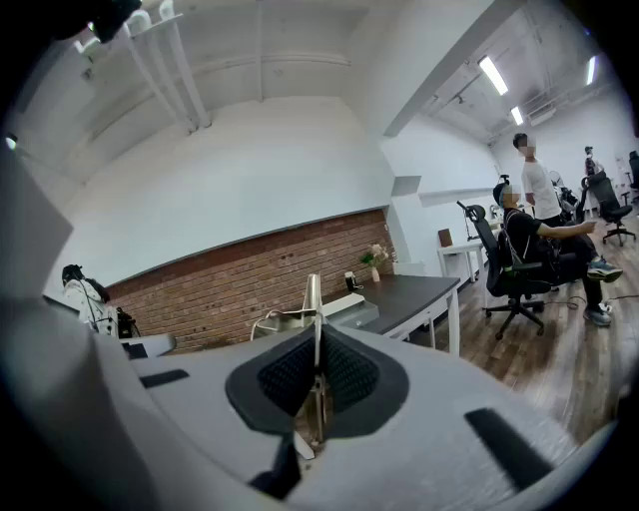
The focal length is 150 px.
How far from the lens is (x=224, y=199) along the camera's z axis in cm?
108.4

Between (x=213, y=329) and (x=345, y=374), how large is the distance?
59.77 inches

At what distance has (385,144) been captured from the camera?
1264 millimetres

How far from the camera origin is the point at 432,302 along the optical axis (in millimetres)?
615

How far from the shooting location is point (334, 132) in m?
1.389

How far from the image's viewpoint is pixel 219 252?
3.807ft

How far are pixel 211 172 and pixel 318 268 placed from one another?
1.317 m

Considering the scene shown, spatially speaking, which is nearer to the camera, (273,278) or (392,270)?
(273,278)

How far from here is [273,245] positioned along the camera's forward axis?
4.166 feet

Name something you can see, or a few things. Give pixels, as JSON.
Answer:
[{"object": "thin metal strip", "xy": [313, 299]}]

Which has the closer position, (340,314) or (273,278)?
(340,314)

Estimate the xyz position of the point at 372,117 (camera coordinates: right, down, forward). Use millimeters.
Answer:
(564, -1468, 1263)

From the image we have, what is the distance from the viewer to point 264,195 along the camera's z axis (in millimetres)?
1160

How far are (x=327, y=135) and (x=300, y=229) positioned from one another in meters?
1.070

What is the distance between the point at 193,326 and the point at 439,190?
3256 millimetres

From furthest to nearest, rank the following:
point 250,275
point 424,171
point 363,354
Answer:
point 424,171 > point 250,275 > point 363,354

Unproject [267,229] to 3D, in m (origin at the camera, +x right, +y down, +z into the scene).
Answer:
(-0.426, -0.180, 1.139)

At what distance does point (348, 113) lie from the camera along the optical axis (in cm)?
148.1
